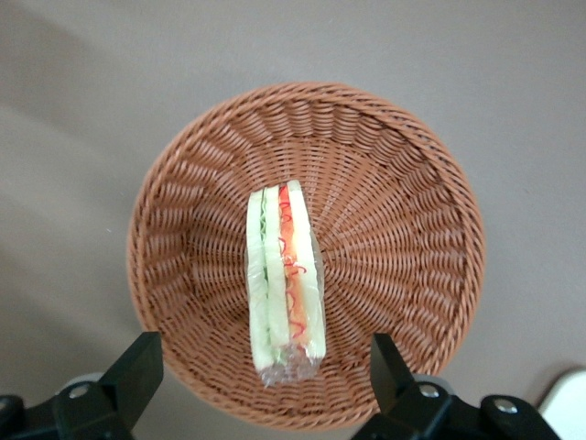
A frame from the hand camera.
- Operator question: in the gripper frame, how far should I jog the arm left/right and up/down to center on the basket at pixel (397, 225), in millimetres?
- 106mm to the right, then 25mm up
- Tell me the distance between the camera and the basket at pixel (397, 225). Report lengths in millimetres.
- 324mm
